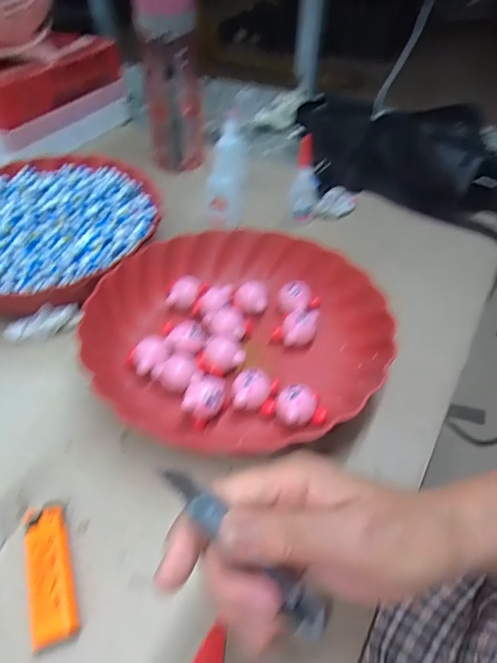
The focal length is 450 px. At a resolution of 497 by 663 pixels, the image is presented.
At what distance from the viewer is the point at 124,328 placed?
1.323 feet

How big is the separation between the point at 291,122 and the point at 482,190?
316mm

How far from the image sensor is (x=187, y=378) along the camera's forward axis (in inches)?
13.90

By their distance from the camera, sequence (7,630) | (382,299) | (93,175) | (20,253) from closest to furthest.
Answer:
(7,630), (382,299), (20,253), (93,175)

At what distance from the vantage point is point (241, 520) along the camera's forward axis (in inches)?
7.25

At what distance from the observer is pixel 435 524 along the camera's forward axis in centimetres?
19.6

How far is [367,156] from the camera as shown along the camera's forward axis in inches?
23.69

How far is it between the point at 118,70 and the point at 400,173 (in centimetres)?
47.9

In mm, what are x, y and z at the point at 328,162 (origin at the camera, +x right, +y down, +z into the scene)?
(101, -212, 599)

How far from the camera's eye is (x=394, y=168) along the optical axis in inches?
23.16

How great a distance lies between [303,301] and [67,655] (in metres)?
0.311

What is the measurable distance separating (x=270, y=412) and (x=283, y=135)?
0.539 meters

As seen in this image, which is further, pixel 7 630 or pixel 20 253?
pixel 20 253

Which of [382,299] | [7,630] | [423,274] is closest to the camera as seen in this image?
[7,630]

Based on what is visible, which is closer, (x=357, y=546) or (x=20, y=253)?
(x=357, y=546)

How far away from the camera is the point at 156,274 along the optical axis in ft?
1.441

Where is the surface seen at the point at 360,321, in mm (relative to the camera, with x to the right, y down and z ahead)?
(96, -8, 399)

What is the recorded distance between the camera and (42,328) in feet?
1.328

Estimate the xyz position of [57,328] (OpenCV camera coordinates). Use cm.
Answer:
(-17.6, -0.2, 41.1)

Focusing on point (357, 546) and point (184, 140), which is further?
point (184, 140)

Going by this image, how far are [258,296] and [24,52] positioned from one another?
56.3cm

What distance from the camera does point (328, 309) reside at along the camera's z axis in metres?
0.428

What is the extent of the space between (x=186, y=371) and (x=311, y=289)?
15.6 cm
